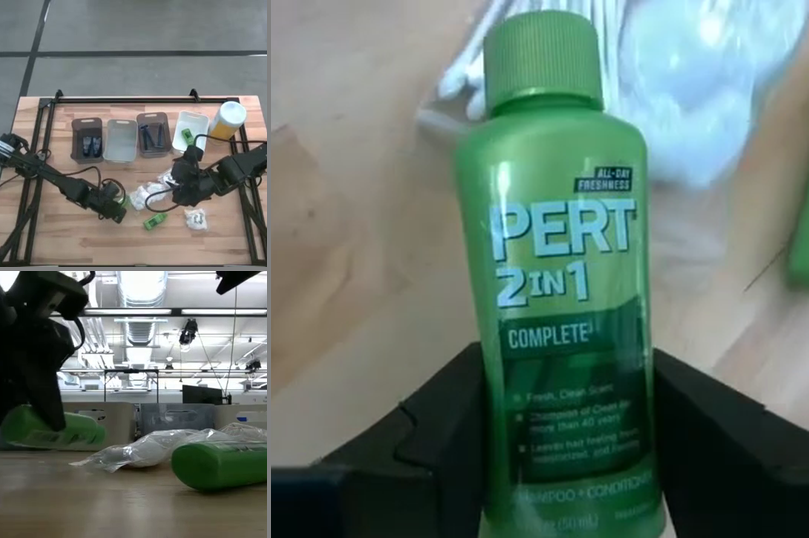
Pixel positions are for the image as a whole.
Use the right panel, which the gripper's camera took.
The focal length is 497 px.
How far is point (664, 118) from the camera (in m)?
0.129
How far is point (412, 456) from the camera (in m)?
0.061
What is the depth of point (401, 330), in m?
0.117
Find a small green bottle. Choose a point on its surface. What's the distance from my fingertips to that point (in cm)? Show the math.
Where the fingertips would meet: at (566, 366), depth ≈ 11.0 cm
Small green bottle: at (554, 306), depth ≈ 8.1 cm
Ahead = object depth − fingertip depth = 8.1 − 11.0 = -2.9 cm
Right of the fingertips ≈ -0.5 cm
Down from the fingertips ≈ -1.5 cm
Distance = √(ahead² + right² + down²) = √((-2.9)² + (-0.5)² + (-1.5)²) = 3.3 cm
